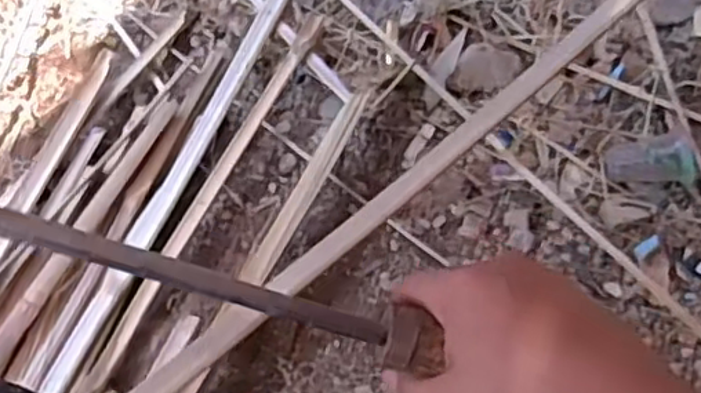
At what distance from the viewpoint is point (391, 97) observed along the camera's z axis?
39.83 inches

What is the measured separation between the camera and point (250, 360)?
859 millimetres

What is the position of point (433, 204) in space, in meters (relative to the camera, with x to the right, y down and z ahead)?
(0.096, 0.009, 0.936)

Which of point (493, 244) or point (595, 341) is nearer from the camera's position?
point (595, 341)

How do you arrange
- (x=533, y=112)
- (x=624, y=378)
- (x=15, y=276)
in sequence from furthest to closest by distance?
(x=533, y=112)
(x=15, y=276)
(x=624, y=378)

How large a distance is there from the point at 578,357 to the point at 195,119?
73.6 centimetres

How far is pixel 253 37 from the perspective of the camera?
1.021m

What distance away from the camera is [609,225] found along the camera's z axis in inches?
36.19

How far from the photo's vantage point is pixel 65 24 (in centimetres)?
112.2

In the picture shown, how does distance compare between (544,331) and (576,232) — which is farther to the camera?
(576,232)

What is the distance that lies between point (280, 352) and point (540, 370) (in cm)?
55.8

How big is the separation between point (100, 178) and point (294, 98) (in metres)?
0.262

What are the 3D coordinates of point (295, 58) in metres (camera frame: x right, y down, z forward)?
(-0.069, -0.174, 1.005)

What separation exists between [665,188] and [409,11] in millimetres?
383

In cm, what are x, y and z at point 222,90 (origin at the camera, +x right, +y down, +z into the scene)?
(-15.9, -13.3, 99.6)

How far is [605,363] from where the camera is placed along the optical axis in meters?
0.331

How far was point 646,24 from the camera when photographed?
101.7 centimetres

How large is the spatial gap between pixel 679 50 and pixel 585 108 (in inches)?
5.80

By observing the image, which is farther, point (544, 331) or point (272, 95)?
point (272, 95)

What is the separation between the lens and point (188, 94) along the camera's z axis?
1.017m

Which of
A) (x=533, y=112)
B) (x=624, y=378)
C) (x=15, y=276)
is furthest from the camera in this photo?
(x=533, y=112)

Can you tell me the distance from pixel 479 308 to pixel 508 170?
2.036 ft

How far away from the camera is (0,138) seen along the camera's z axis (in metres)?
1.040
